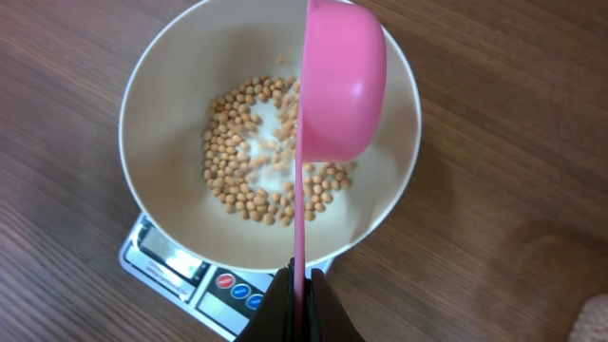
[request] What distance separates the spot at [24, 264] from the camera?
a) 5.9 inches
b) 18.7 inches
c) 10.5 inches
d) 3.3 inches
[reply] c
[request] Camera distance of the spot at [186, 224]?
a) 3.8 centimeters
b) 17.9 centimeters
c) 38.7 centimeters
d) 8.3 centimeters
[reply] b
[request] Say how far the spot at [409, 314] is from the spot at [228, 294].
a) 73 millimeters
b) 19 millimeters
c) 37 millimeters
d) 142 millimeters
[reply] d
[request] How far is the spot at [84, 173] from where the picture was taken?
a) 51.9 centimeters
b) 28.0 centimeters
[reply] b
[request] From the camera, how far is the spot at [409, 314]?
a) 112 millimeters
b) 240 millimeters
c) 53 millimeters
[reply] b
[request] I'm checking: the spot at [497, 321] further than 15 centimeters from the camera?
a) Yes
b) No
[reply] a
